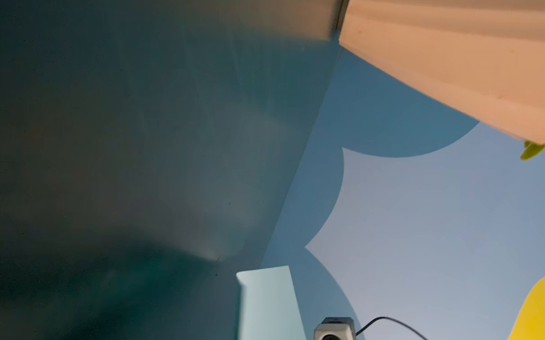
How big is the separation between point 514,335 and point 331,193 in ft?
1.318

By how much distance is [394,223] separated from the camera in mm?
583

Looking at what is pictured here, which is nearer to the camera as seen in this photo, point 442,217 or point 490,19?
point 490,19

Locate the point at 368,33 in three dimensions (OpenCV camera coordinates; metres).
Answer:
(0.072, -0.096, 0.236)

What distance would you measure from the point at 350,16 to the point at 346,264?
18.02 inches

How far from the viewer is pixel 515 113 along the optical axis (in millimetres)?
215

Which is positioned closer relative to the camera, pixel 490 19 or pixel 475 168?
pixel 490 19

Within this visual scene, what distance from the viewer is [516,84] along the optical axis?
0.656 feet

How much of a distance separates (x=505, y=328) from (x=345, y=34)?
1.984 ft

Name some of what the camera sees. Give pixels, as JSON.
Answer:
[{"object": "square paper", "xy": [267, 339]}]

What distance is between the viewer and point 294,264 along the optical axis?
23.40 inches

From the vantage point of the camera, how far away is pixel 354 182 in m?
0.590

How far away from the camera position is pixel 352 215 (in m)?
0.589

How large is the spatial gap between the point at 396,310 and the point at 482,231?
20.6 cm

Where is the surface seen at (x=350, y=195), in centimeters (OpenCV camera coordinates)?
(14.8, 4.7, 59.0)

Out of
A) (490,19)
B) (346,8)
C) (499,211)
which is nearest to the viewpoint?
(490,19)

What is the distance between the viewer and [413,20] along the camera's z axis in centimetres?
20.6

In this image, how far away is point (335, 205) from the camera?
592 millimetres
